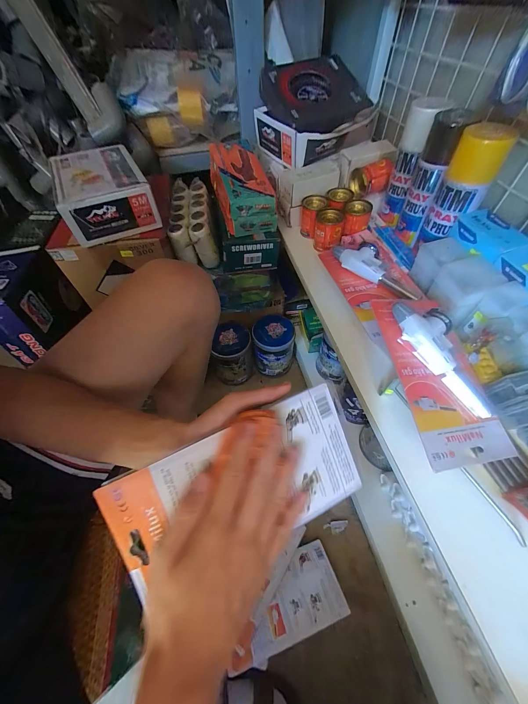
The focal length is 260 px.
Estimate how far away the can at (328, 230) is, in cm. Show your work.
Edges: (330, 207), (325, 250)
Actual size ≈ 8.9 cm
Size in the image = √((330 - 325)² + (250 - 207)²) = 43 px
Depth = focal length · actual size / size in the image = 260 · 8.9 / 43 = 53.8 cm
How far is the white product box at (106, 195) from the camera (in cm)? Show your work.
Edges: (56, 208), (150, 185)
Actual size ≈ 19.3 cm
Size in the image = √((150 - 56)² + (208 - 185)²) = 97 px
Depth = focal length · actual size / size in the image = 260 · 19.3 / 97 = 51.7 cm
